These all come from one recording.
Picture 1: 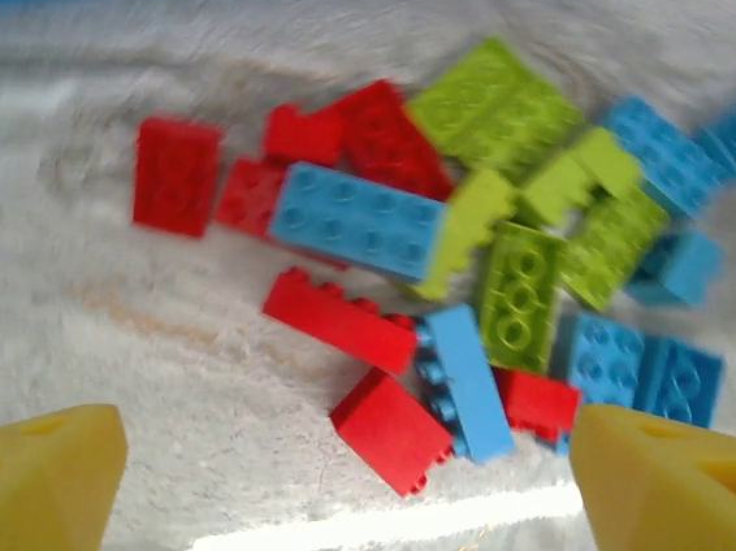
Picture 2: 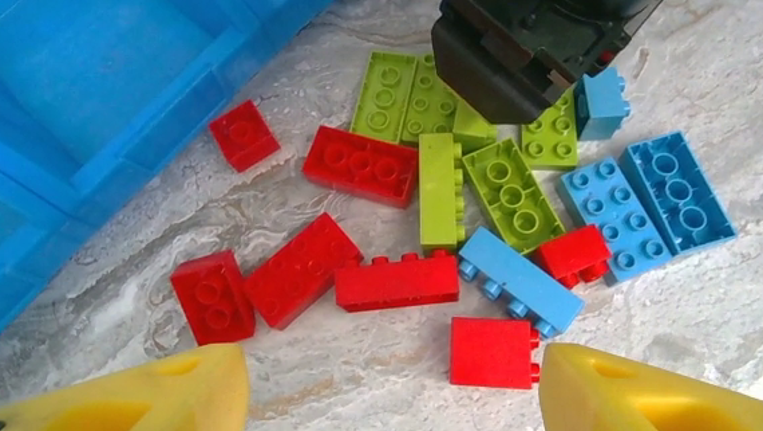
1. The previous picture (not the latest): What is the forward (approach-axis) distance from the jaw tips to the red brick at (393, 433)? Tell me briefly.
8.2 centimetres forward.
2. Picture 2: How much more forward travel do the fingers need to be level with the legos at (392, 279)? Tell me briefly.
15.2 centimetres or so.
